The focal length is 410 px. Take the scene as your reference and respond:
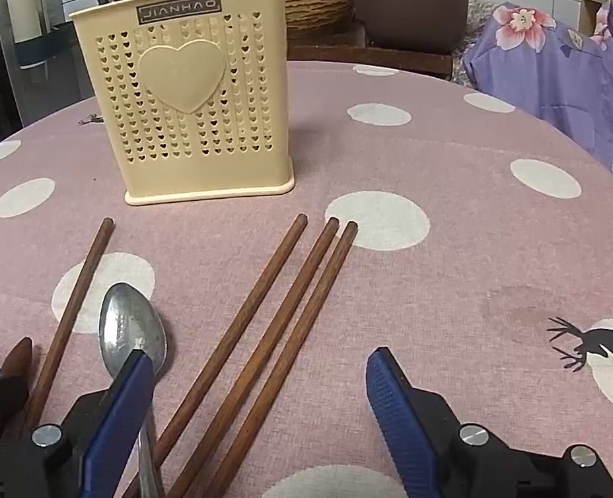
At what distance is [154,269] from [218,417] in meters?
0.11

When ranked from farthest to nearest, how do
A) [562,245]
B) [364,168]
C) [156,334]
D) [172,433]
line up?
[364,168], [562,245], [156,334], [172,433]

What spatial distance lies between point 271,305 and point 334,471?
3.77 inches

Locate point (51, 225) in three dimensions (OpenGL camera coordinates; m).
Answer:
(-0.202, 0.019, -0.278)

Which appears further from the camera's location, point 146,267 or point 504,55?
point 504,55

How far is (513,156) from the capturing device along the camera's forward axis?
0.35 metres

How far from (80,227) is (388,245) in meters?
0.22

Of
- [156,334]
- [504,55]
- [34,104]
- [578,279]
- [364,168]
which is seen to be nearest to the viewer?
[156,334]

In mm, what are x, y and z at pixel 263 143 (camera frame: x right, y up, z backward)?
(-29, 73, -273)

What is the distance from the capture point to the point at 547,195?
0.974 ft

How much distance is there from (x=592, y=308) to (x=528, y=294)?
0.05m

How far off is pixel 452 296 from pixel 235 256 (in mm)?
129

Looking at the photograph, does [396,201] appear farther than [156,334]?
Yes

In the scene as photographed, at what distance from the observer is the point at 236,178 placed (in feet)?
0.95

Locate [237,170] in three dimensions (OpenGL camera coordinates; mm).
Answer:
(-49, 57, -285)

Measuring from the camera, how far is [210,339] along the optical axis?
19.5 cm

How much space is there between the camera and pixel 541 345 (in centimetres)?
18.4

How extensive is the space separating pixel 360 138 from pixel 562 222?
0.20 meters

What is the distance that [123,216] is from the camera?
0.926 ft

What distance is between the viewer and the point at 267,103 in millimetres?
254

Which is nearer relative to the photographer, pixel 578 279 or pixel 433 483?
pixel 433 483

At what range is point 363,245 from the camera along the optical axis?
0.822 feet

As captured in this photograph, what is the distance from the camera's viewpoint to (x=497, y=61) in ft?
2.15
